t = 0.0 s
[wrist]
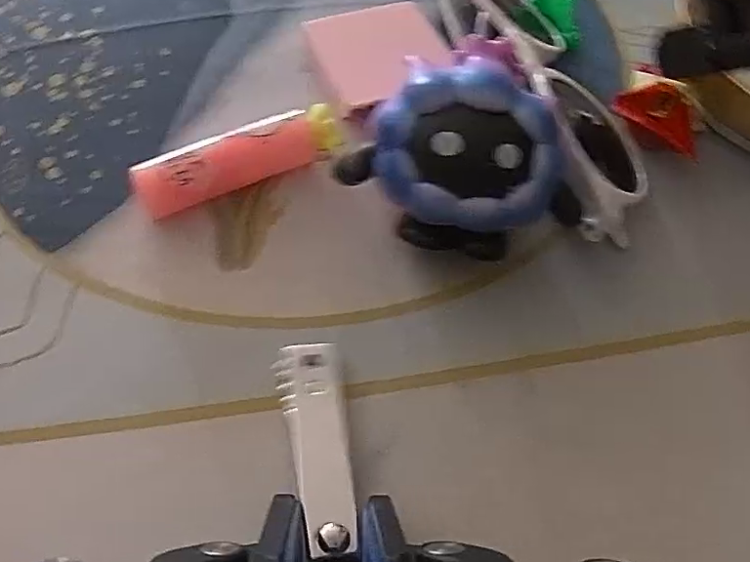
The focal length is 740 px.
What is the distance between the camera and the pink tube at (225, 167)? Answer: Around 19.9 cm
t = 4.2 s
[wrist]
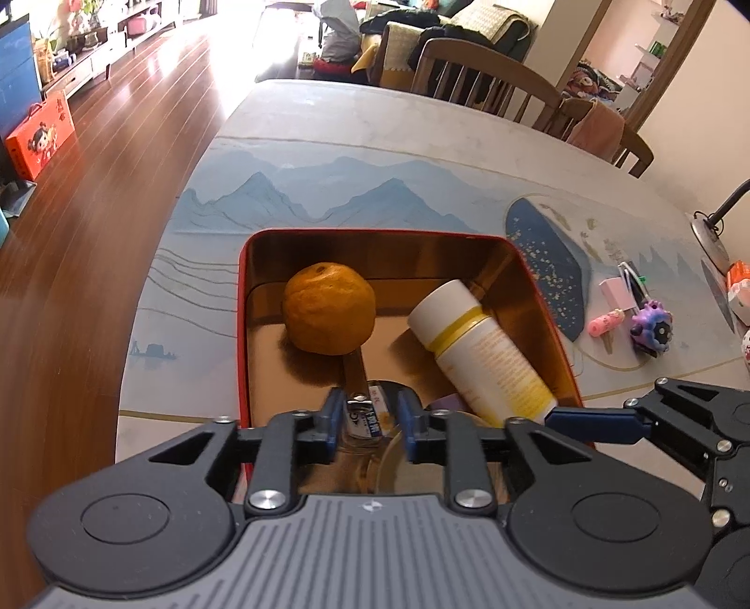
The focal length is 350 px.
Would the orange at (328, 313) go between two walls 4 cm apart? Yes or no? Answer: No
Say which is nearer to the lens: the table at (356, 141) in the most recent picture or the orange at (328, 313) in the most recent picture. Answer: The orange
